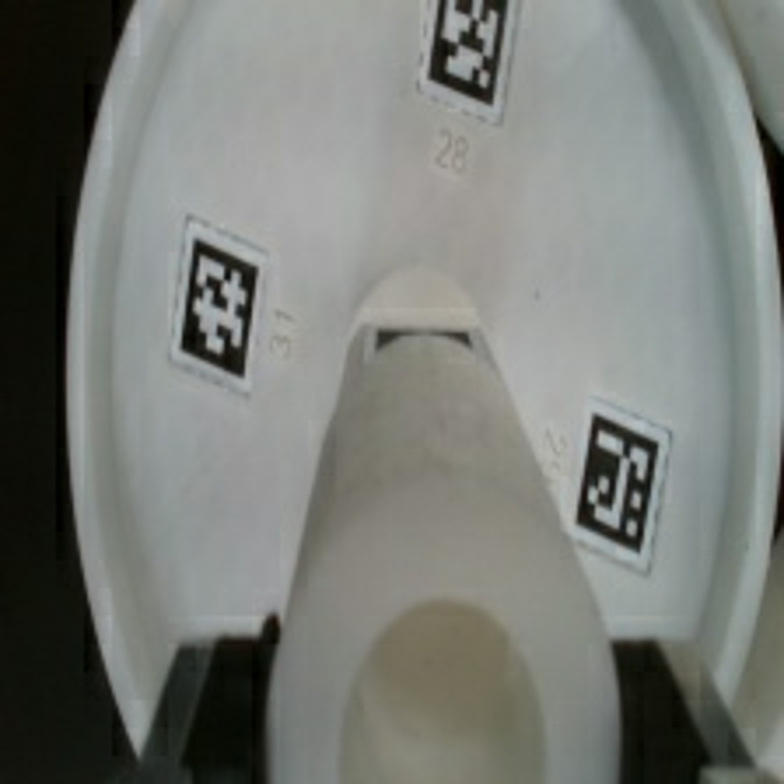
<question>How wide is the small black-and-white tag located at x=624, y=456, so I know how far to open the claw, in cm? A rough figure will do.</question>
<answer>~2cm</answer>
